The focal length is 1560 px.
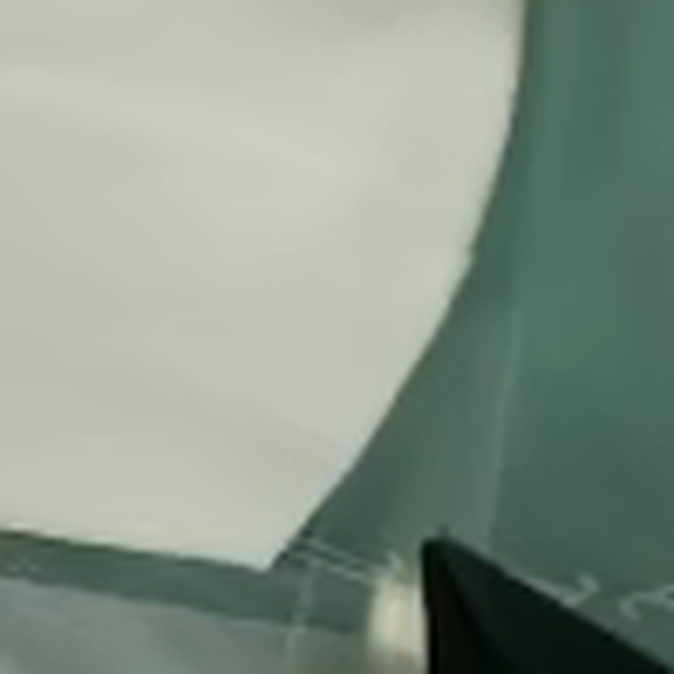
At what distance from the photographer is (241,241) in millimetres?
235

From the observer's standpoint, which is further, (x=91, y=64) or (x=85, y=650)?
(x=85, y=650)

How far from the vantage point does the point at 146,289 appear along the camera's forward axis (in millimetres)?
247

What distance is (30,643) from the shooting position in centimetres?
36.8

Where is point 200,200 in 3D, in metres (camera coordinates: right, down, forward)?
(-0.021, -0.021, 0.236)

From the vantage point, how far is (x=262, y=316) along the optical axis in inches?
9.24

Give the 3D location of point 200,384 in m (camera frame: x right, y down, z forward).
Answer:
(-0.021, 0.007, 0.241)

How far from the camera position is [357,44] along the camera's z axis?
209 millimetres

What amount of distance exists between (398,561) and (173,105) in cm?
9.8

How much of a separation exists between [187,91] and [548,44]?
5.6 cm

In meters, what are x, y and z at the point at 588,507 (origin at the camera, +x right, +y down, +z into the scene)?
(0.039, 0.026, 0.249)

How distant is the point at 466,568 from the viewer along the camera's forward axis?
188 millimetres

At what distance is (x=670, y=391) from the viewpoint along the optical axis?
0.744ft

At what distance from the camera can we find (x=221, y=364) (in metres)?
0.239

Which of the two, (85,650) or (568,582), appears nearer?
(568,582)

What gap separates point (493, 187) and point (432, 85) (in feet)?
0.053

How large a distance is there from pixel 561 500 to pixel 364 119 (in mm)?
73

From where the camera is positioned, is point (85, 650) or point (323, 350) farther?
point (85, 650)

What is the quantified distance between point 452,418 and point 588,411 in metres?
0.024

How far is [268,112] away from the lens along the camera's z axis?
223 millimetres
